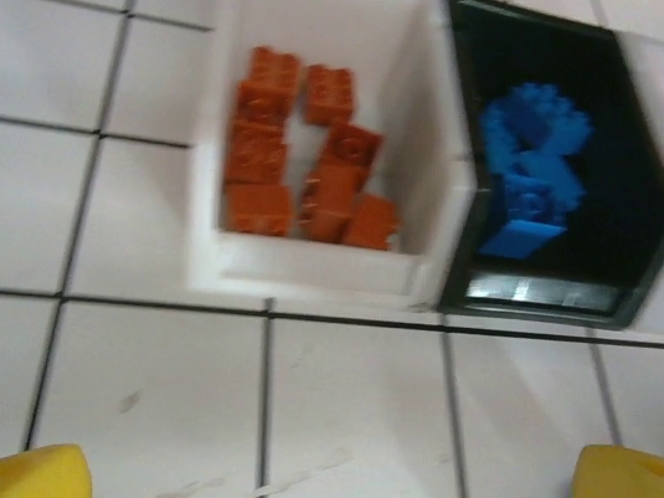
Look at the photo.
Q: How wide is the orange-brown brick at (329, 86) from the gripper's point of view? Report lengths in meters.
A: 0.030
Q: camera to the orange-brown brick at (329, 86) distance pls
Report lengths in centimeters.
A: 29.9
